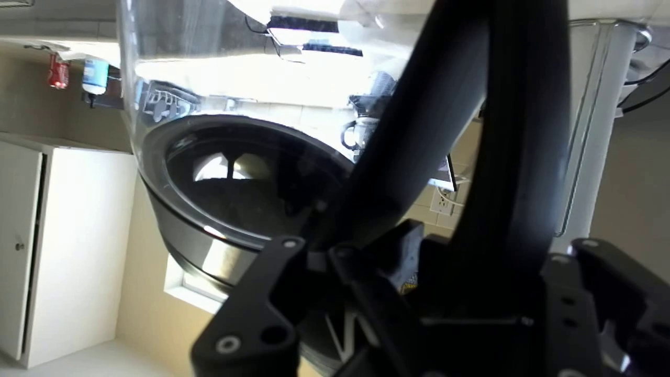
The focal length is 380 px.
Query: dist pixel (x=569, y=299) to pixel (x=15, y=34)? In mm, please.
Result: 2047 millimeters
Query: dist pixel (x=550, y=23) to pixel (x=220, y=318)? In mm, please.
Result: 105 millimeters
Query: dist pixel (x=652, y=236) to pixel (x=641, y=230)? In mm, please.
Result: 29 millimeters
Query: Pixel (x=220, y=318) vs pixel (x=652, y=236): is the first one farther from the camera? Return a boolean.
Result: False
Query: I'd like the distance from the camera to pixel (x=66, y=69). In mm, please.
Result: 1764 millimeters
